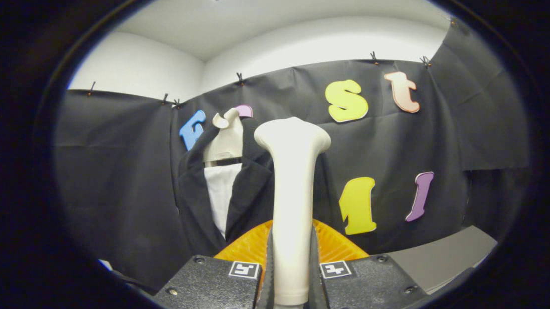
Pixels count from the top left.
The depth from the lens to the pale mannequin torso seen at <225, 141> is 366 mm.
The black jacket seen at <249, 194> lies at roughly 280 mm from the camera.
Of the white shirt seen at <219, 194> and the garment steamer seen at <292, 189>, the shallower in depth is the garment steamer.
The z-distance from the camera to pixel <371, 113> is 625 mm.
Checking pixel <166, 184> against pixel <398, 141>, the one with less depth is pixel <398, 141>.
